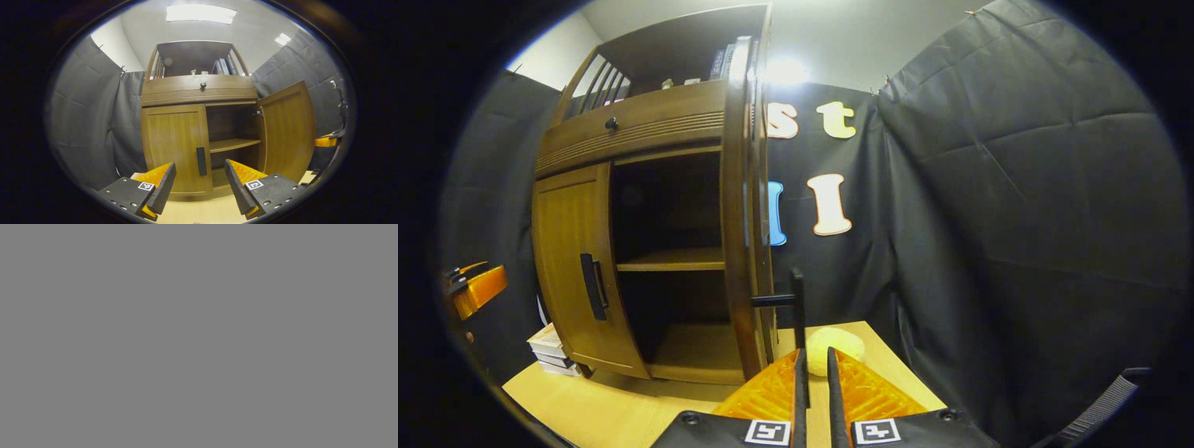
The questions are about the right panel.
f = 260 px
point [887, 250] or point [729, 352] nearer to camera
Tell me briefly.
Point [729, 352].

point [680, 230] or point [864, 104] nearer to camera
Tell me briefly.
Point [680, 230].

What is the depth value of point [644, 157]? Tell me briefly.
37.3 cm.

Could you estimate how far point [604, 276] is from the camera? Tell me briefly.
I'd say 36.2 cm.

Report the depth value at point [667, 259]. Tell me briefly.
42.4 cm from the camera.

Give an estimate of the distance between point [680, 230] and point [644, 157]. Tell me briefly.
The distance is about 36.3 cm.

